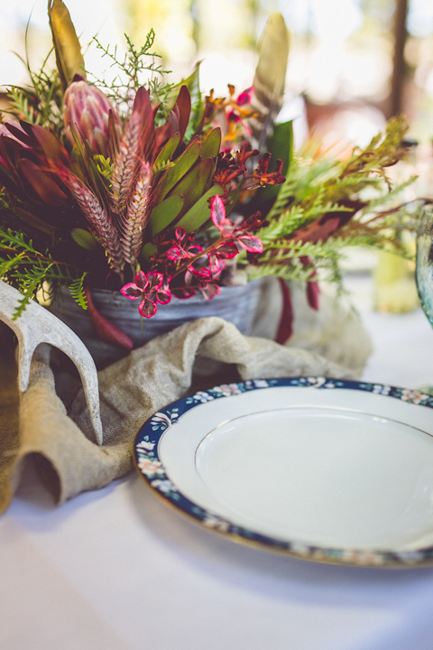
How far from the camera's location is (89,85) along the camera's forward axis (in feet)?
1.63

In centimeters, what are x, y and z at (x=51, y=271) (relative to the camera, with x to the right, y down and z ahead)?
(-16, -5, 56)

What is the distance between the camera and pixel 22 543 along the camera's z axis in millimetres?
396

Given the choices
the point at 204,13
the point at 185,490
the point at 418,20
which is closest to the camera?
the point at 185,490

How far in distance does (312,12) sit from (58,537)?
19.1 feet

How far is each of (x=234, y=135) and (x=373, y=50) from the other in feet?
17.5

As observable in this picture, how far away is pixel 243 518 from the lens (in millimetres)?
379

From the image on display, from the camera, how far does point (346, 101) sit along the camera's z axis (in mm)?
5403

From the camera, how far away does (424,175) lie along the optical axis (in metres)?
1.02

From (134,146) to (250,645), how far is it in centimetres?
34

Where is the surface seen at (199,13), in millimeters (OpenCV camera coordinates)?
(-169, -3120, 5741)

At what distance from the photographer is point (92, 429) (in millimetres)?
509

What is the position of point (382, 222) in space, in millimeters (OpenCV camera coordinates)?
(208, -128, 724)

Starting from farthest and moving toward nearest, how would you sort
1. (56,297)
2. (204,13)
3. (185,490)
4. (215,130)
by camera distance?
(204,13) → (56,297) → (215,130) → (185,490)

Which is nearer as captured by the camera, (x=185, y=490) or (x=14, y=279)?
(x=185, y=490)

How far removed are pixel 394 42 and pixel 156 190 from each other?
5243mm

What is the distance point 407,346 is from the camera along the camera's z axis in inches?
34.2

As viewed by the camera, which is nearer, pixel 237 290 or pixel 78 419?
pixel 78 419

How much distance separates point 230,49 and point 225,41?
3.2 inches

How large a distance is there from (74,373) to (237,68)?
4.97 meters

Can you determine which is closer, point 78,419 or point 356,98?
point 78,419

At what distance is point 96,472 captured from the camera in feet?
1.43

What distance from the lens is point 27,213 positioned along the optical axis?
52 cm
